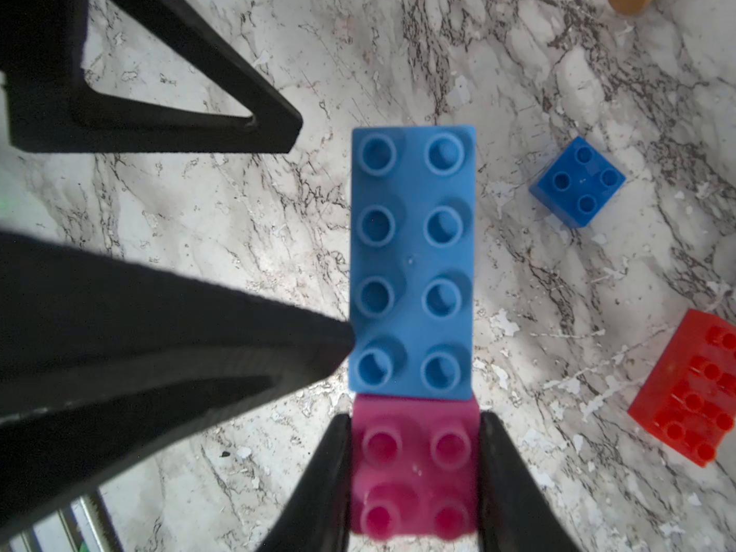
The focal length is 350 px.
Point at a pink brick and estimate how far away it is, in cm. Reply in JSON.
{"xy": [415, 461], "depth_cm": 7.9}
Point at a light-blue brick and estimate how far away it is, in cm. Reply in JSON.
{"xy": [412, 258], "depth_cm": 8.3}
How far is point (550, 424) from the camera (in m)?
0.196
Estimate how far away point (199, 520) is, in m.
0.216
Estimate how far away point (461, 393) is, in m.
0.082
